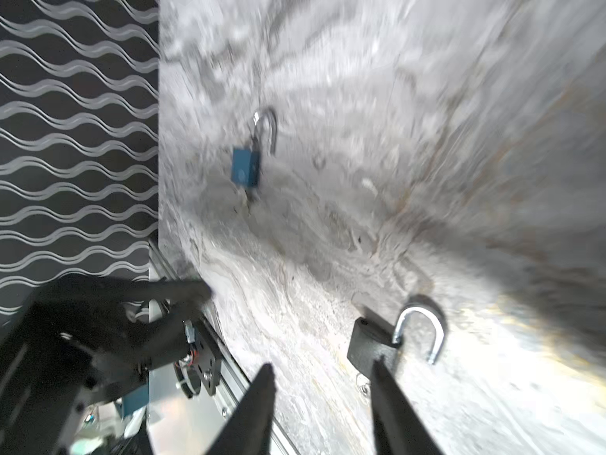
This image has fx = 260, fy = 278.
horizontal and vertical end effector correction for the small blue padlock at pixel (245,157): left 7 cm, then up 3 cm
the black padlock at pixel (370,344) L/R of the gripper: right
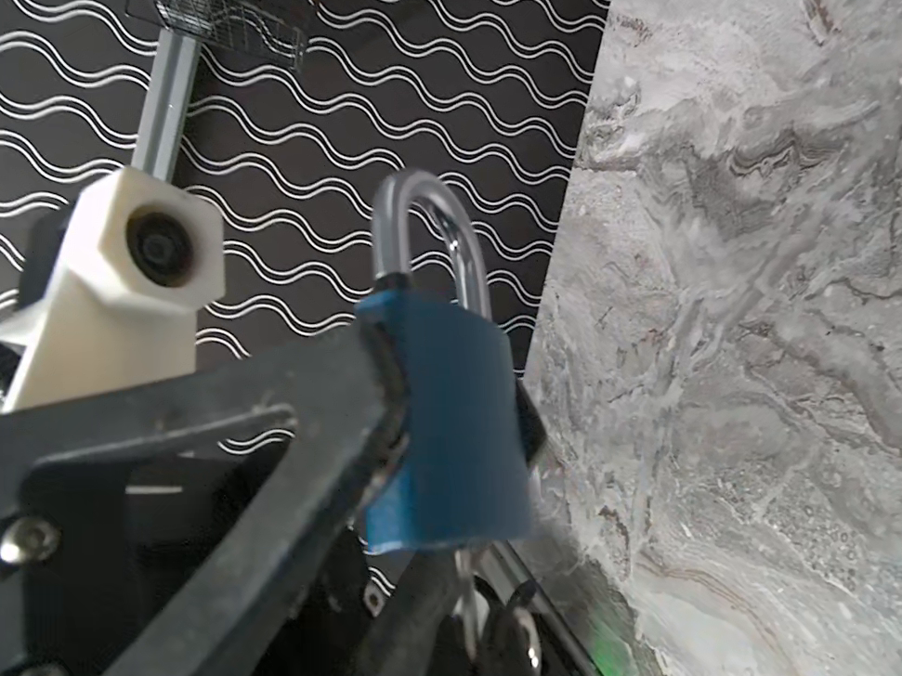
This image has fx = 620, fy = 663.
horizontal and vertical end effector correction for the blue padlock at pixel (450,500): left 0 cm, then up 2 cm
